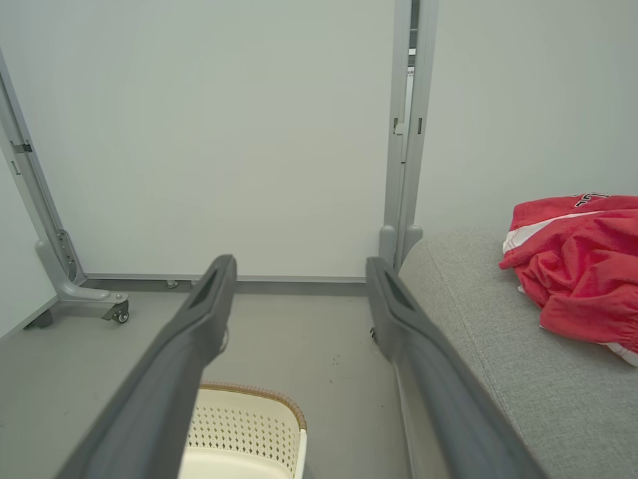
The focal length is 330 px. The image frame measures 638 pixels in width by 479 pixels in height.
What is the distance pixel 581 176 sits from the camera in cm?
79.5

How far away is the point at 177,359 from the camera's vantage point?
0.07 metres

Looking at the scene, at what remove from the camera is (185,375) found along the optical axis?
68 millimetres

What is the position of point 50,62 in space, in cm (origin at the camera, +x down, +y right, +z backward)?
(-44.1, -66.7, -72.9)

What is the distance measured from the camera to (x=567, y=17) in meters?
0.67

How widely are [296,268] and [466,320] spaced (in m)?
0.60

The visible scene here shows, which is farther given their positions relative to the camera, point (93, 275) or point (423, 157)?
point (93, 275)

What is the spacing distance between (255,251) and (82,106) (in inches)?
23.22

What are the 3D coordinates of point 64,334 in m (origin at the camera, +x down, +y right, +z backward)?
(0.273, -0.729, -0.856)

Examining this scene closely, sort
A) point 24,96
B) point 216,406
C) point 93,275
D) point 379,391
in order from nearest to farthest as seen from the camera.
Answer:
point 216,406
point 379,391
point 24,96
point 93,275

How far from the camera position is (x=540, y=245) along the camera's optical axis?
376 mm

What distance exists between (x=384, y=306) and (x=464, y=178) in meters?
0.80

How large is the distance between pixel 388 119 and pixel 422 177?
162 mm

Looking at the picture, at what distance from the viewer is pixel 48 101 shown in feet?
2.52

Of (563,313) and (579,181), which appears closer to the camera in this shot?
(563,313)

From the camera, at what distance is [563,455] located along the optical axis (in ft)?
0.80

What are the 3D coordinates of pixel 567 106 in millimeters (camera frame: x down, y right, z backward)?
(-286, 532, -734)

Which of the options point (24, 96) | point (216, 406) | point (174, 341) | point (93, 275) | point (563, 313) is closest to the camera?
point (174, 341)

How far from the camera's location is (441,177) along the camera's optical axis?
2.669 feet

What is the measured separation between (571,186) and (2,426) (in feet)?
4.49

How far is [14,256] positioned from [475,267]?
1023mm

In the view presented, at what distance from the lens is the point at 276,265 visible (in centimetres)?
94.5

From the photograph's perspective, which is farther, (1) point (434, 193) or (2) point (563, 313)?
(1) point (434, 193)
